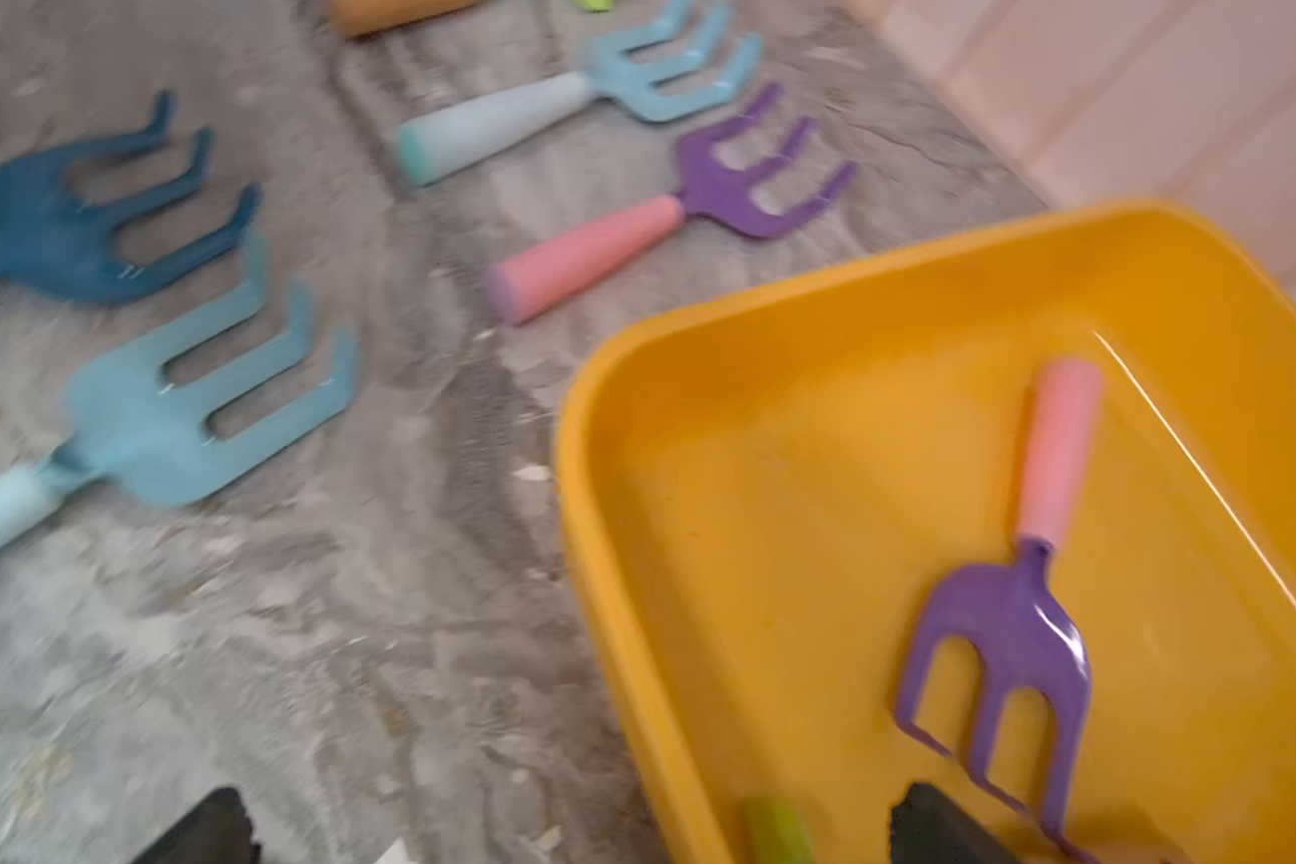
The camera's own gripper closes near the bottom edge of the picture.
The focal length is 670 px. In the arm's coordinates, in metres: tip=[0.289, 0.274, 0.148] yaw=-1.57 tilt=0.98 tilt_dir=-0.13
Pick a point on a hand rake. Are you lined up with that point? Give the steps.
Hand rake: at (141, 426)
Going straight down, the gripper lands at: (492, 835)
Error right in the picture ≈ -0.135 m
Error up in the picture ≈ 0.118 m
Picture right, in the arm's axes = (cos(yaw), sin(yaw)) = (cos(-1.57), sin(-1.57)) = (0.001, -1.000)
Picture up, in the arm's axes = (-sin(yaw), cos(yaw)) = (1.000, 0.001)
Move = error right × picture right + error up × picture up = -0.135 × (0.001, -1.000) + 0.118 × (1.000, 0.001) = (0.118, 0.135) m
New position = tip + move = (0.289, 0.274) + (0.118, 0.135) = (0.407, 0.409) m
Length of the move = √(0.118² + 0.135²) = 0.179 m
Lined up (within 0.02 m)? 0.179 ≥ 0.02, so no
